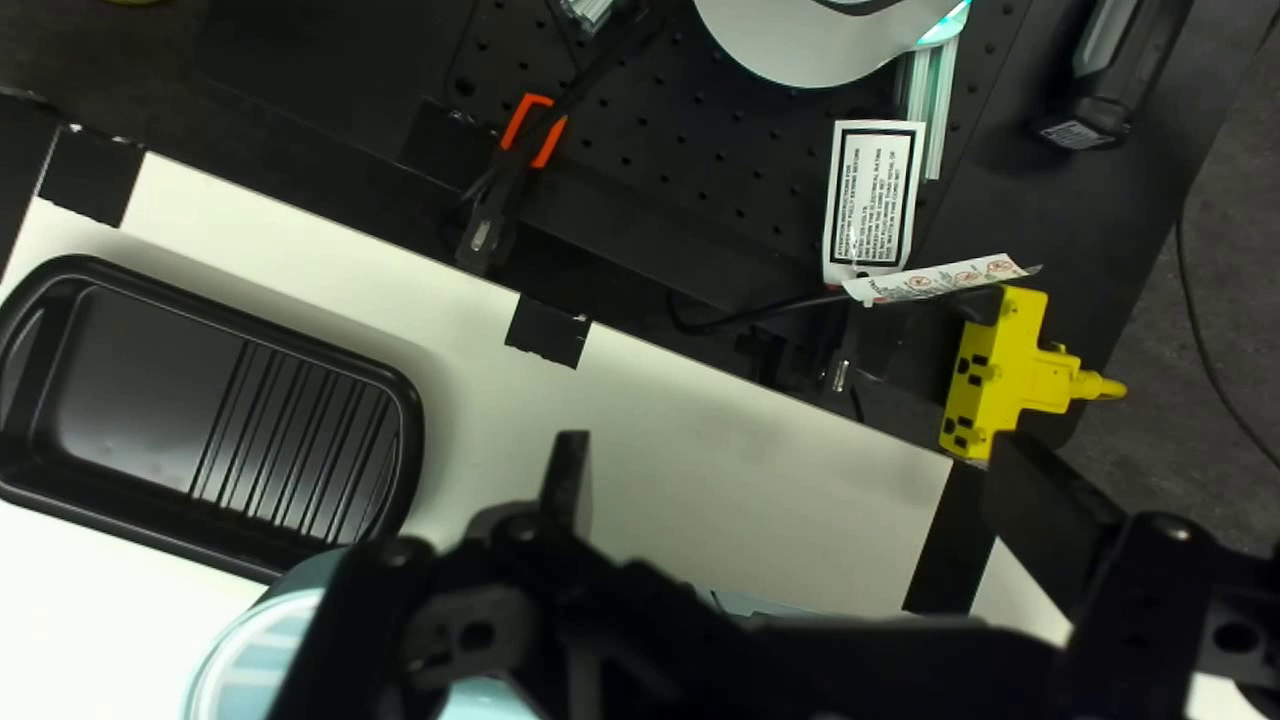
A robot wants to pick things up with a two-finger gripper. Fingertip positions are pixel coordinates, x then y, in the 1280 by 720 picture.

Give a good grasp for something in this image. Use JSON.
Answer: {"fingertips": [[948, 297], [962, 237]]}

